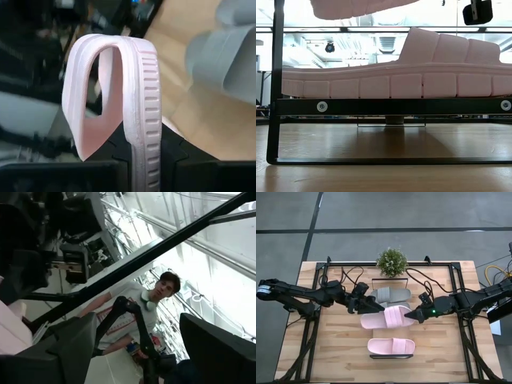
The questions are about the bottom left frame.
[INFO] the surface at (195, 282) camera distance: 4.43 m.
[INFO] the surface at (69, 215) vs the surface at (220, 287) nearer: The surface at (69, 215).
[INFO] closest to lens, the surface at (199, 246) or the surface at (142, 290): The surface at (142, 290).
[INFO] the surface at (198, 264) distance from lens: 3.92 m.
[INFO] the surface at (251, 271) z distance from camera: 2.41 m.
